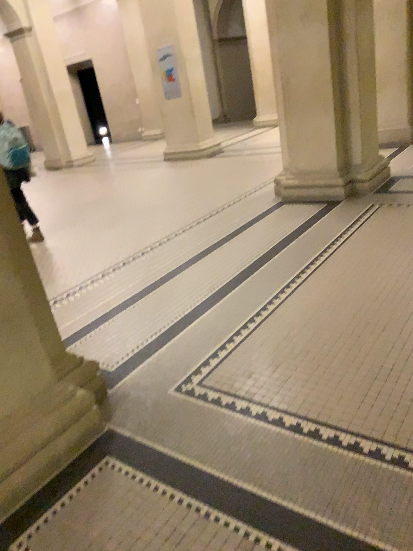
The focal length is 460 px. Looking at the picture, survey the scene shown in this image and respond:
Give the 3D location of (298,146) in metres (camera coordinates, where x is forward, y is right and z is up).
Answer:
(4.78, 0.98, 1.29)

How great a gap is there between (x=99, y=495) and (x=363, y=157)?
4.21 meters

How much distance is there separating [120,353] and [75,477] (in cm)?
94

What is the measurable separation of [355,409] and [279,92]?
3602mm

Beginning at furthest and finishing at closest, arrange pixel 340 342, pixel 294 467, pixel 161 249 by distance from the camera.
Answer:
1. pixel 161 249
2. pixel 340 342
3. pixel 294 467

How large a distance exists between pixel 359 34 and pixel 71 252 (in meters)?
3.53

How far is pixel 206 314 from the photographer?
2986 millimetres

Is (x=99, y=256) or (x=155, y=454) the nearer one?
(x=155, y=454)

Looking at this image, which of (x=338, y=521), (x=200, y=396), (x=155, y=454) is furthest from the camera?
(x=200, y=396)

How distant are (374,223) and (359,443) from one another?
2585 millimetres

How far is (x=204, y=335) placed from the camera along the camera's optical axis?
8.97ft

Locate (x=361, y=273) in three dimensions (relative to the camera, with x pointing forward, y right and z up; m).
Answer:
(3.09, 1.05, -0.03)

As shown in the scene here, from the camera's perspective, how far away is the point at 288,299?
297 cm

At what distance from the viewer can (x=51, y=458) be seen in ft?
6.03

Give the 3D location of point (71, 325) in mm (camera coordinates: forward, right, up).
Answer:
(3197, -939, -388)

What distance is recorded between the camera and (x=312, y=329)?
257cm

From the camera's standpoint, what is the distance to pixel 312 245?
3.76 metres

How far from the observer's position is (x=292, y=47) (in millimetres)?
4398

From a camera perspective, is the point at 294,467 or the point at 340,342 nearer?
the point at 294,467

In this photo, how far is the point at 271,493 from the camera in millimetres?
1610

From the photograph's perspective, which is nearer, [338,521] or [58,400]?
[338,521]

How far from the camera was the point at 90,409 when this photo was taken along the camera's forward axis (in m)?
2.06

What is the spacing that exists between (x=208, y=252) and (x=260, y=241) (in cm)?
47
